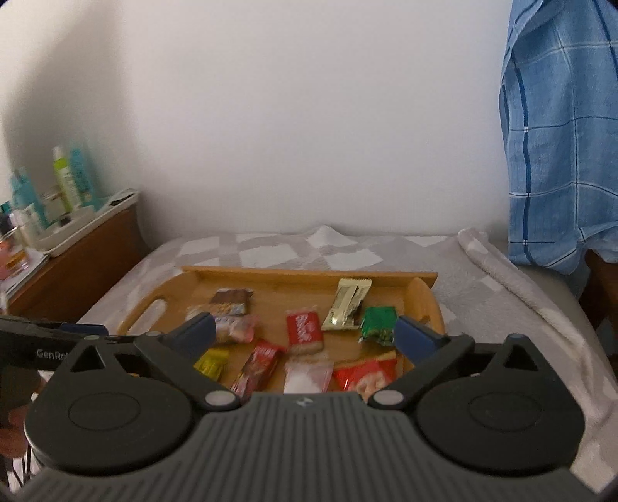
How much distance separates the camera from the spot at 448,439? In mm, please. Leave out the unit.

40

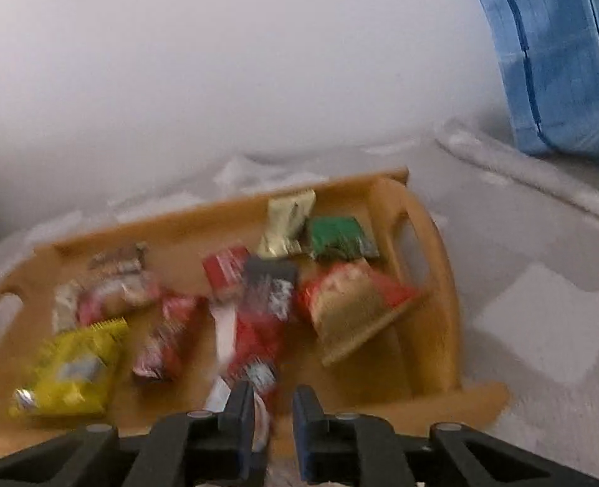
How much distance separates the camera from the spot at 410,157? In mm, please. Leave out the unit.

510

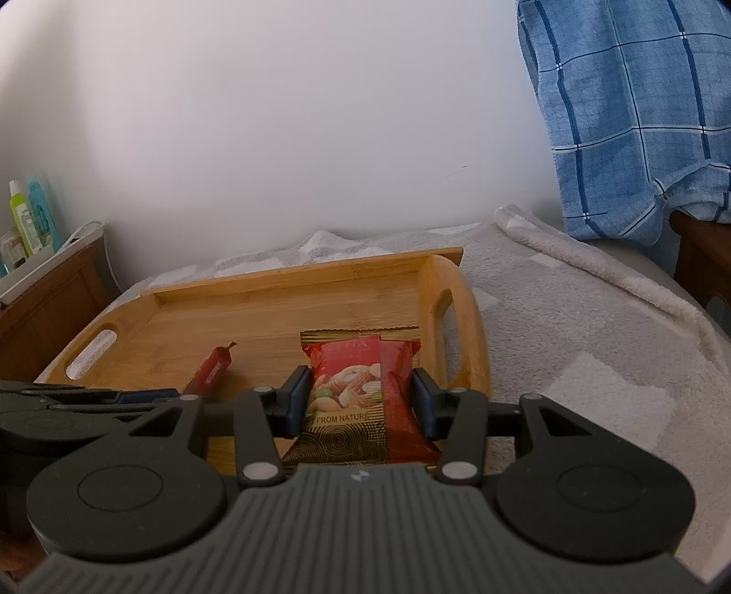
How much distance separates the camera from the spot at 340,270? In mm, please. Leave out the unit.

314

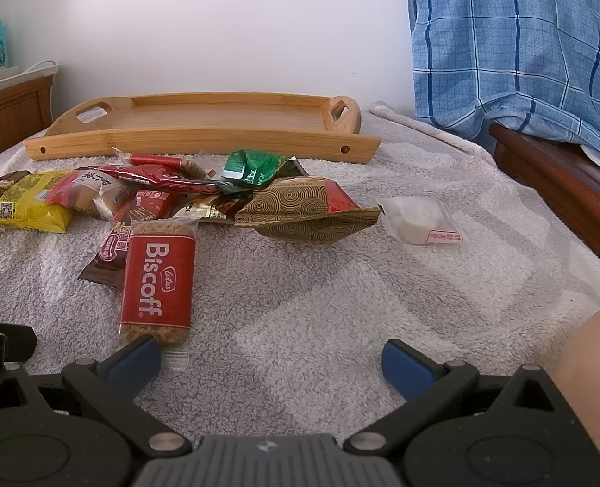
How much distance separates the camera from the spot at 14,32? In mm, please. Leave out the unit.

539

